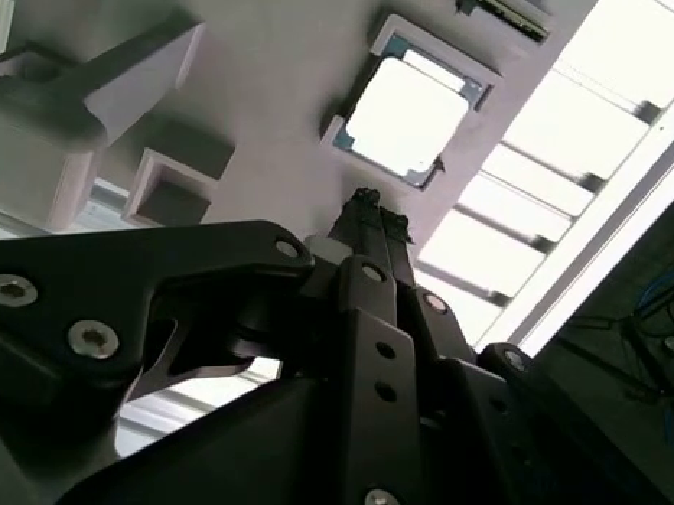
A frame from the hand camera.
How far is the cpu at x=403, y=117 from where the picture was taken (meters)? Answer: Roughly 0.252 m
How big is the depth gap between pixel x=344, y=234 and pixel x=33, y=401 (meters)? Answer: Roughly 0.085 m
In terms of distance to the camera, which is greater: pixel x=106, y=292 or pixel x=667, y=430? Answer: Pixel x=667, y=430
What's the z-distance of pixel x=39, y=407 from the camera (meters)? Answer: Roughly 0.067 m
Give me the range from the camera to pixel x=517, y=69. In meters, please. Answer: Roughly 0.255 m
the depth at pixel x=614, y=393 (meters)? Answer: Roughly 1.458 m
